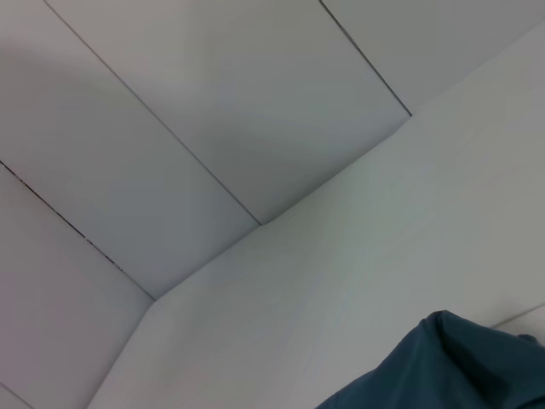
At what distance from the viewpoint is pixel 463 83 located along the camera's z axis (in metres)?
0.853

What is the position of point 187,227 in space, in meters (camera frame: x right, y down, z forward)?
(-0.200, 0.048, 1.149)

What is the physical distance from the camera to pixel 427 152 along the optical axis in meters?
0.758

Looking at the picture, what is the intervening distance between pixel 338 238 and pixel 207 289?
0.387 metres

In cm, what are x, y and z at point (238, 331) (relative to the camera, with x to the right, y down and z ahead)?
(-5.8, 18.6, 76.8)

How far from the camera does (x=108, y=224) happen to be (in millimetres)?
1194

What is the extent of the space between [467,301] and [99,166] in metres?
0.878

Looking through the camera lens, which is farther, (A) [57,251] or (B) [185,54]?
(A) [57,251]

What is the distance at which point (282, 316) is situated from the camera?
69.9 cm

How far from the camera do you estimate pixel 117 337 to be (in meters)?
1.169

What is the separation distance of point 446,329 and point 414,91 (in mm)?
621

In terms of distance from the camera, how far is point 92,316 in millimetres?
1150

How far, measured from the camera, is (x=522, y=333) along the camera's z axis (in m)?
0.380

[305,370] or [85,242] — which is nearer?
[305,370]

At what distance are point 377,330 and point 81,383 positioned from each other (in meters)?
0.769

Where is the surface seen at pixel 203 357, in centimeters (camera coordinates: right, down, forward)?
(-11.2, 23.1, 79.3)

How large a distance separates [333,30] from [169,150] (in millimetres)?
408

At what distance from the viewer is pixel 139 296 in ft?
4.167

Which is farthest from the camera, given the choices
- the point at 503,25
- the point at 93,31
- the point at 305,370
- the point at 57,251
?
the point at 57,251

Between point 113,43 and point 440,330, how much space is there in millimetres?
833

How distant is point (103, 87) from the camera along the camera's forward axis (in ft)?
3.334

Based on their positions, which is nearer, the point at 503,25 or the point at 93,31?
the point at 503,25

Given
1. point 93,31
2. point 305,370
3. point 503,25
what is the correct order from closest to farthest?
point 305,370 → point 503,25 → point 93,31
